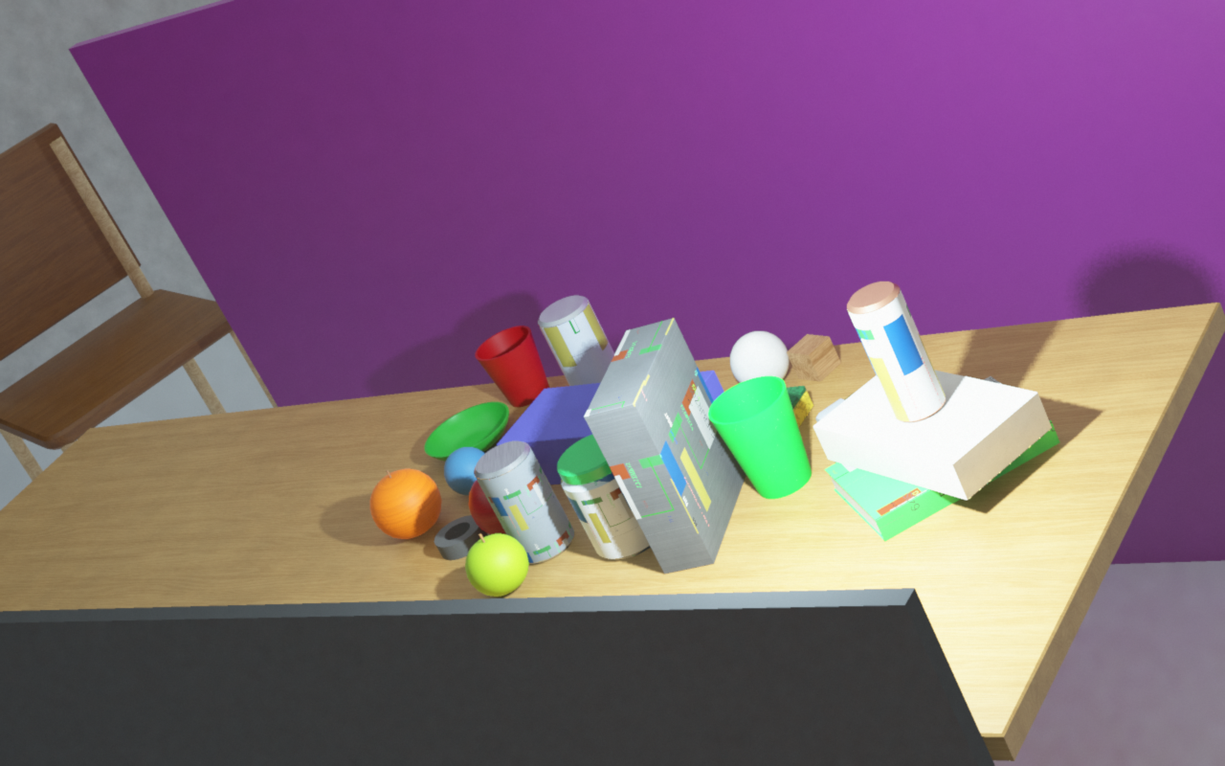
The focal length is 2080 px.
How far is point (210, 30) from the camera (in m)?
3.072
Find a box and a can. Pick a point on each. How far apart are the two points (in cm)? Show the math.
Box: at (666, 446), depth ≈ 203.7 cm
Can: at (524, 501), depth ≈ 219.0 cm
Offset in the image plane ≈ 15.8 cm
Depth offset = 219.0 − 203.7 = 15.3 cm
Straight-line distance = √(offset in the image plane² + depth offset²) = √(15.8² + 15.3²) = 22.0 cm
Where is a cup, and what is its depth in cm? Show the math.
Position in the image: (514, 365)
Edge pixels: (495, 382), (537, 350)
Size in pixels = √((537 − 495)² + (382 − 350)²) = 53 px
Physical size ≈ 6.5 cm
Distance = focal length × physical size / size in pixels = 2080 × 6.5 / 53 = 255.1 cm
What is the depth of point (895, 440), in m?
1.987
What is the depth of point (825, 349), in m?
2.308
